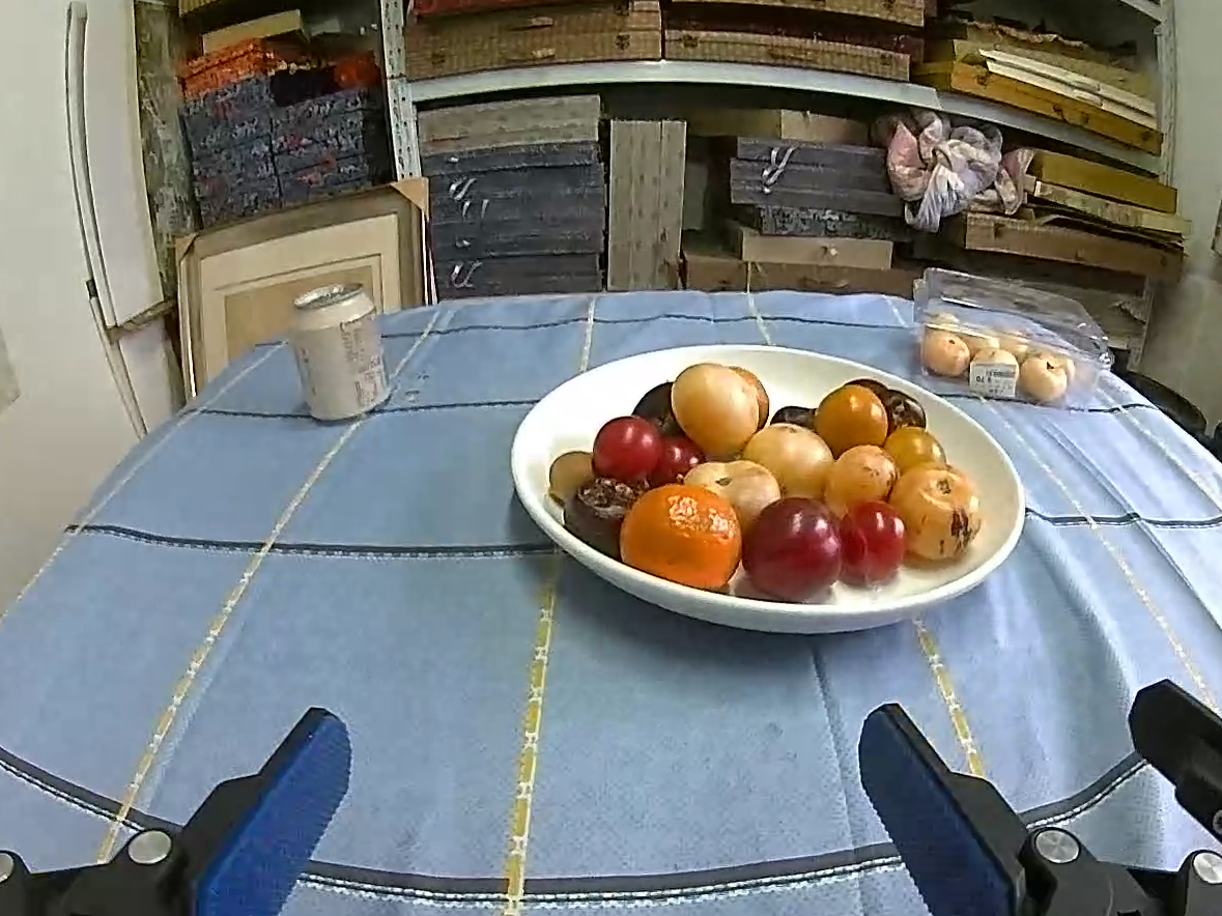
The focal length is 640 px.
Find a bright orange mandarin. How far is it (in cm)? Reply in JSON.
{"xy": [682, 535], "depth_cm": 22.3}
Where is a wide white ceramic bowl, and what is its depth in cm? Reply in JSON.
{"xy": [998, 491], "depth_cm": 27.0}
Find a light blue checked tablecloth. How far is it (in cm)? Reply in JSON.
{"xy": [418, 657], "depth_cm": 24.2}
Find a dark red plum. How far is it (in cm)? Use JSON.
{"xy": [793, 548], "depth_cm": 22.8}
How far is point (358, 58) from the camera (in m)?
1.131
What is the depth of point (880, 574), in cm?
24.5
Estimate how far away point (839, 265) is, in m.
1.229
